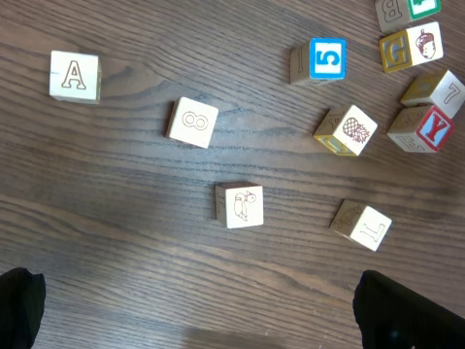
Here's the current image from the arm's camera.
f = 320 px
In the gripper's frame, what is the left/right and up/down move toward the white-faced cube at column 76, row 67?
74 millimetres to the left and 45 millimetres up, then it's aligned.

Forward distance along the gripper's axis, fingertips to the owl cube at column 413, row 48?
203 millimetres along the approach axis.

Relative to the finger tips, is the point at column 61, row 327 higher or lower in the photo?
The point at column 61, row 327 is lower in the photo.

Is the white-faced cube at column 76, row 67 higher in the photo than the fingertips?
Yes.

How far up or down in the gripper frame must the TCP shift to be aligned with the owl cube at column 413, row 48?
Estimate: 54 millimetres up.

